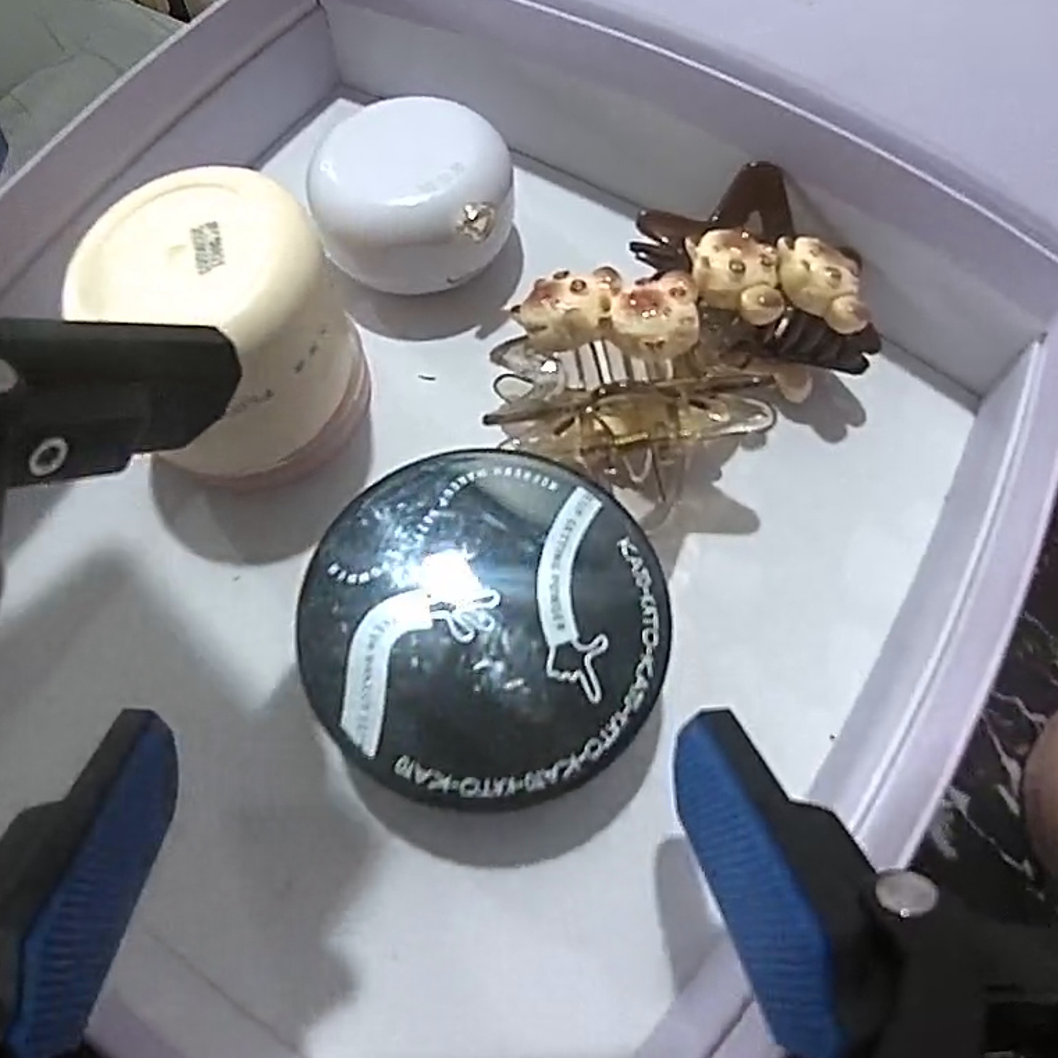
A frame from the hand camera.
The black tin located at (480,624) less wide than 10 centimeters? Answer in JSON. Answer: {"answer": true}
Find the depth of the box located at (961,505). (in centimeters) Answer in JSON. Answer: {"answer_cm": 16.4}
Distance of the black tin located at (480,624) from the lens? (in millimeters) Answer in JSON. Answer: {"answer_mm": 148}
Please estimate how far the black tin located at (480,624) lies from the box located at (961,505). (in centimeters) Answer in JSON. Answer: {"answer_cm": 11.3}
